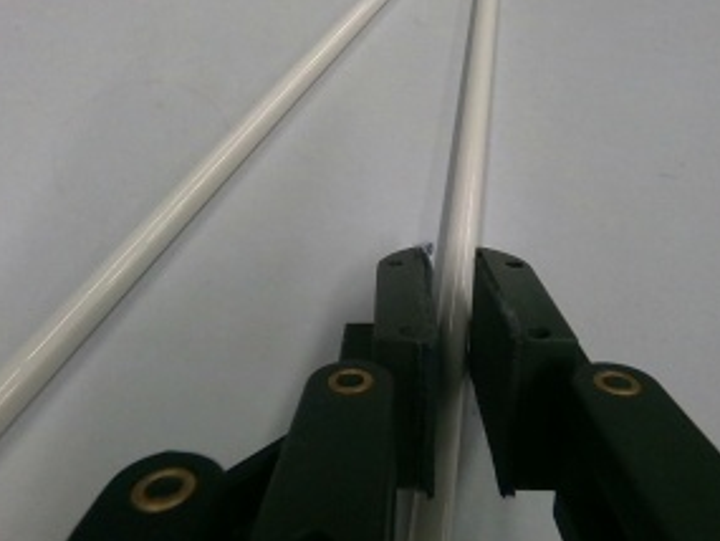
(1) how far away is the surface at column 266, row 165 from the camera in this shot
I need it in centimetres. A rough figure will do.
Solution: Looks like 13 cm.
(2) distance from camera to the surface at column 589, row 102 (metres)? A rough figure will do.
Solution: Approximately 0.14 m.
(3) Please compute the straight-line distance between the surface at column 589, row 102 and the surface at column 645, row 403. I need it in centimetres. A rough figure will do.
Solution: Close to 10 cm.
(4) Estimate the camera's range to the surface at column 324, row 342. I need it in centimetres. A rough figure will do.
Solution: Approximately 11 cm.
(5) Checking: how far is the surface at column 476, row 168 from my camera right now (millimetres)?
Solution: Depth: 129 mm.
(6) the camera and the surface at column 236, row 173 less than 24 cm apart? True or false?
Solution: true
